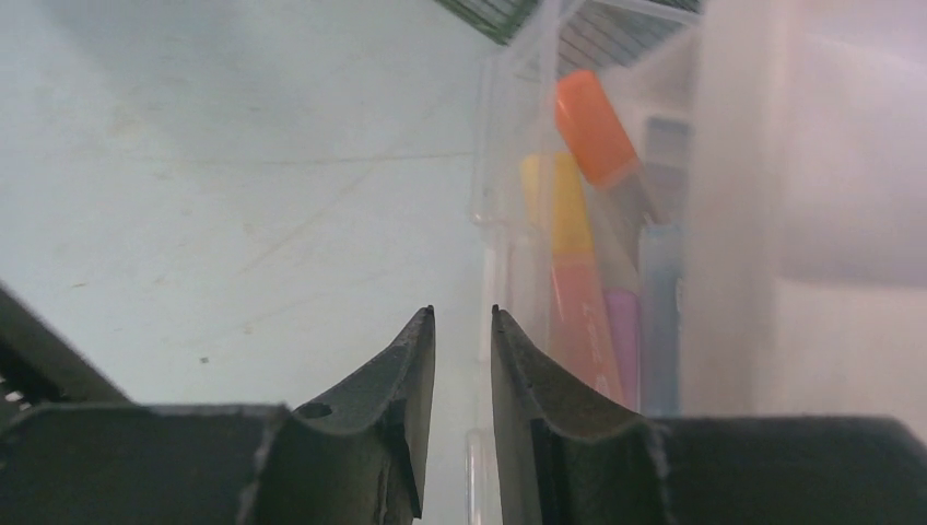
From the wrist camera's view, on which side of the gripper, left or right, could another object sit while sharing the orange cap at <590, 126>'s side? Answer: right
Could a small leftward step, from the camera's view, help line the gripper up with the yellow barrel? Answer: no
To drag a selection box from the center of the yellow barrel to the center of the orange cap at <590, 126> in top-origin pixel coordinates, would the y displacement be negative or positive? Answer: negative
